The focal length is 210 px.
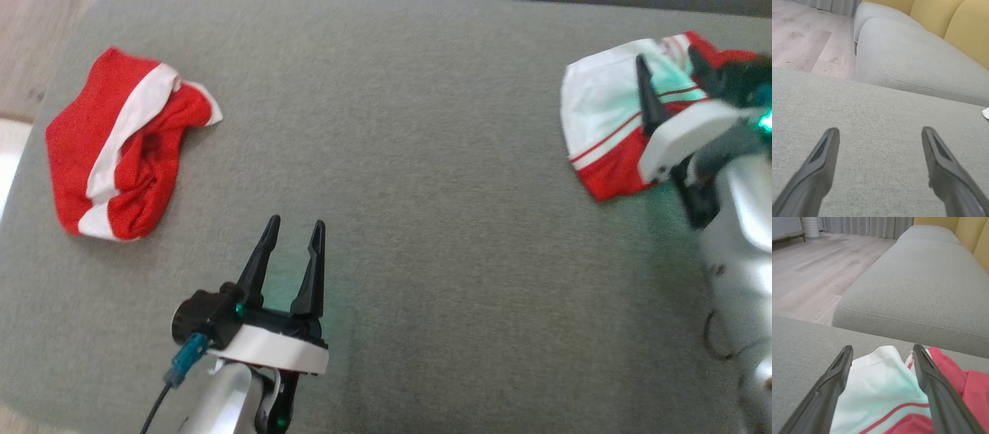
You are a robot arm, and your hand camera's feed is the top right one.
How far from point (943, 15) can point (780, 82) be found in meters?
1.624

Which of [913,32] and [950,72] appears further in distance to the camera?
[913,32]

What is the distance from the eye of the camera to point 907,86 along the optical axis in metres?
0.599

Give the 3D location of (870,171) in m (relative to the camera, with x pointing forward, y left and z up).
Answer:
(0.197, 0.009, -0.061)

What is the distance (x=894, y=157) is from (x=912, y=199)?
5.2 cm

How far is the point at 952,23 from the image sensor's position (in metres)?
1.525

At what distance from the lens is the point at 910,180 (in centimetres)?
20.1

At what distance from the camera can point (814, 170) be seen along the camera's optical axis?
0.073 metres

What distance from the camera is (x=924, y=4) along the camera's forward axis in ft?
7.051

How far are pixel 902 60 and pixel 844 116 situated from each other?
0.456 m

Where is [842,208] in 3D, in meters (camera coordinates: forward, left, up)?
(0.160, 0.030, -0.078)

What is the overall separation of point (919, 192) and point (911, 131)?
0.312 ft

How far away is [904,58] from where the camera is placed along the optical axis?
0.699 m

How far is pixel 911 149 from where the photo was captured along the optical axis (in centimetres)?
24.0

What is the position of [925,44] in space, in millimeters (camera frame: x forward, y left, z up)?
(947, -202, 287)

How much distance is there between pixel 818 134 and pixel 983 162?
200 mm

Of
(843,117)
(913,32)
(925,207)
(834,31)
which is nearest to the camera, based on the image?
(925,207)

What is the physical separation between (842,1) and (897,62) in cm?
310.2

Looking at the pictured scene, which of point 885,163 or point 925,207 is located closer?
point 925,207

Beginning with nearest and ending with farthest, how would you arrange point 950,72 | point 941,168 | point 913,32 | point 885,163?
point 941,168
point 885,163
point 950,72
point 913,32

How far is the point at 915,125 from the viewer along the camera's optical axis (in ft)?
0.948

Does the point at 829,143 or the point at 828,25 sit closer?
the point at 829,143

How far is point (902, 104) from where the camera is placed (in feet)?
1.131
